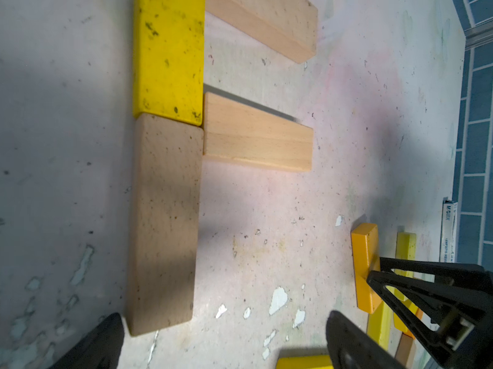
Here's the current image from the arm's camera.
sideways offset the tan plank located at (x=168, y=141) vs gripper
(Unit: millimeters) Left: 25 millimeters
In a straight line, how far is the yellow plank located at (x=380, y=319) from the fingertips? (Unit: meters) About 0.254 meters
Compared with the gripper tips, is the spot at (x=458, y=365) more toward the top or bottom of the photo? Bottom
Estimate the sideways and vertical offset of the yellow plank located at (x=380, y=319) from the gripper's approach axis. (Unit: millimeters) Right: 186 millimeters; down: 144 millimeters
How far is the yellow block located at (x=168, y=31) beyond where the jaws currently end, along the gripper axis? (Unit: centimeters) About 4.8 centimeters
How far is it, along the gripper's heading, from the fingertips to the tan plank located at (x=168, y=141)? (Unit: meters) About 0.030 meters
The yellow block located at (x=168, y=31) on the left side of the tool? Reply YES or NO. YES
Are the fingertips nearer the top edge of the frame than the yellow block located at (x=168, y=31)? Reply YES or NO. NO
